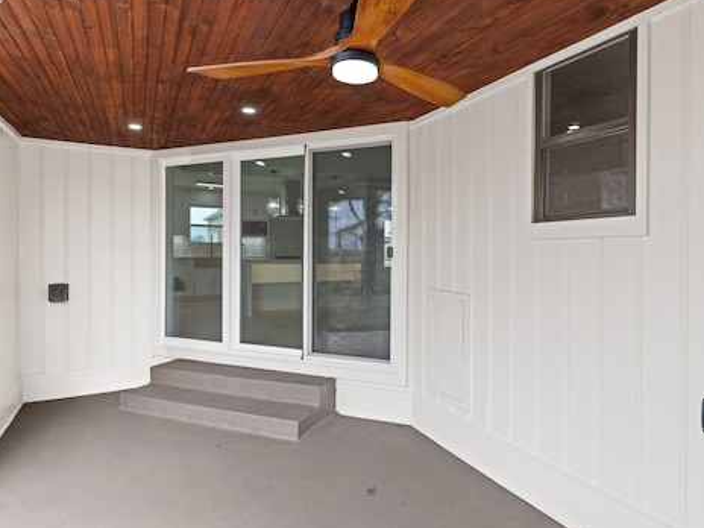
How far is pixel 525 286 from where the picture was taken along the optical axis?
8.71ft

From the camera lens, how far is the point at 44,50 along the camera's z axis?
8.23ft

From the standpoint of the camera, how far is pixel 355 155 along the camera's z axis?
4047mm

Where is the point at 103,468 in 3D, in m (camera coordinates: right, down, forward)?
(-1.57, 1.30, 3.17)

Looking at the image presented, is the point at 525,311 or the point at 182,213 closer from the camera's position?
the point at 525,311

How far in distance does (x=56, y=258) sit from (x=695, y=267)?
4940 mm

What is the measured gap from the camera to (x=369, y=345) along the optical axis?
13.3 ft

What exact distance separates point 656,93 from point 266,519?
279cm

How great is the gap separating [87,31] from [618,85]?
2.50 meters

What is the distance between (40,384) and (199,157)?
2.54 meters

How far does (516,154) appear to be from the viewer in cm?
269

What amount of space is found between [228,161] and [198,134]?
1.47 feet

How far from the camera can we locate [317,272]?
4234 millimetres

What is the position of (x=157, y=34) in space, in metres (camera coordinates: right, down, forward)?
(-0.90, -1.07, 2.25)

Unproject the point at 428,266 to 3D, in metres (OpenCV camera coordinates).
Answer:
(0.59, 0.02, 3.58)

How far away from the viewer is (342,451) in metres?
3.34

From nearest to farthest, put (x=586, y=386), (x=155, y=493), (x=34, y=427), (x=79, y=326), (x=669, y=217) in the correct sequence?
(x=669, y=217) < (x=586, y=386) < (x=155, y=493) < (x=34, y=427) < (x=79, y=326)

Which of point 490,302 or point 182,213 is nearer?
point 490,302

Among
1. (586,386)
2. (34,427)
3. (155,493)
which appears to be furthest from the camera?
(34,427)

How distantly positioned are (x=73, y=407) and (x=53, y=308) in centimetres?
93

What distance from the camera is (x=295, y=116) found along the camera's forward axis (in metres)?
3.59

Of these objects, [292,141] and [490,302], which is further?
[292,141]

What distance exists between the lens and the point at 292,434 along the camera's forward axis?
3543 mm
